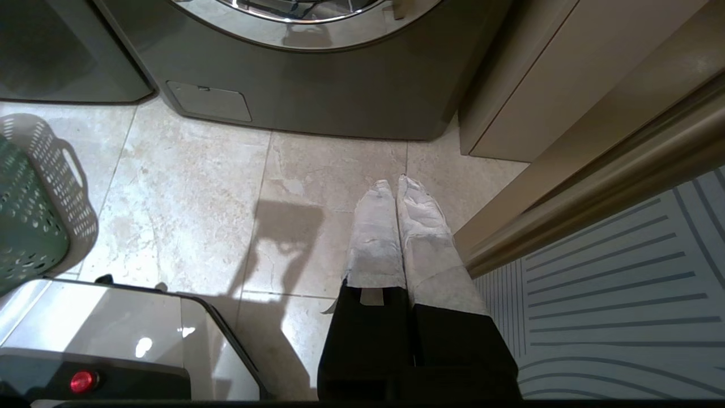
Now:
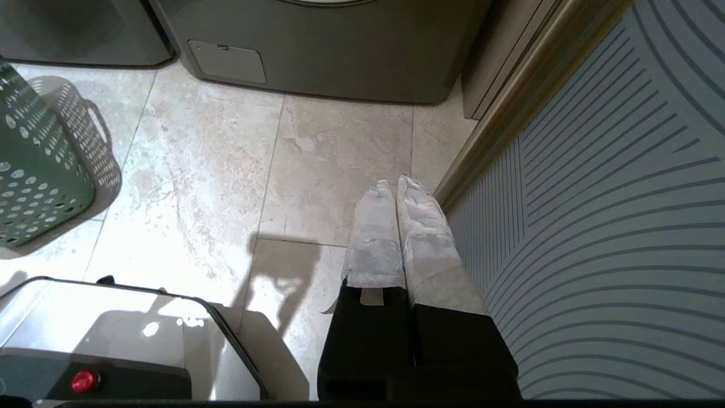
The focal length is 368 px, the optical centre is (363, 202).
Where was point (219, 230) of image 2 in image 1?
[202, 282]
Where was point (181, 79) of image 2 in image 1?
[162, 115]
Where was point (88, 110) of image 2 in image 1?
[63, 151]
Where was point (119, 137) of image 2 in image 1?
[96, 180]
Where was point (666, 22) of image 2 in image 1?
[706, 187]
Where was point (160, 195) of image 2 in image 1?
[139, 244]
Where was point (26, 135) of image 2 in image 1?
out of view
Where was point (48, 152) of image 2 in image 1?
[12, 213]
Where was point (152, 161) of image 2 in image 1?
[130, 207]
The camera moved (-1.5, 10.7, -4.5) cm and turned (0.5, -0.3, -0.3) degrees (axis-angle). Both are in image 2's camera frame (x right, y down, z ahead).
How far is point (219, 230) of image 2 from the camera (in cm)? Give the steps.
In image 1: (202, 282)
Lens distortion: small
With the camera's turn undone = (202, 282) rotated by (-0.5, 0.3, 0.3) degrees = (204, 284)
Disparity in y = 284 - 230 = 54 px
Pixels from centre = 284 - 202 = 82 px
Depth = (focal length · move down - pixels from centre · move ahead) / disparity = (368 · 10.7 - 82 · (-4.5)) / 54 = (3937.6 - (-369)) / 54 = 4306.6 / 54 = 79.8 cm
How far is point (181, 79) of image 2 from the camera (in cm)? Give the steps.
In image 1: (162, 115)
Lens distortion: small
With the camera's turn undone = (162, 115) rotated by (-0.5, 0.3, 0.3) degrees = (165, 118)
Disparity in y = 118 - 79 = 39 px
Pixels from centre = 118 - 202 = -84 px
Depth = (focal length · move down - pixels from centre · move ahead) / disparity = (368 · 10.7 - (-84) · (-4.5)) / 39 = (3937.6 - 378) / 39 = 3559.6 / 39 = 91.3 cm
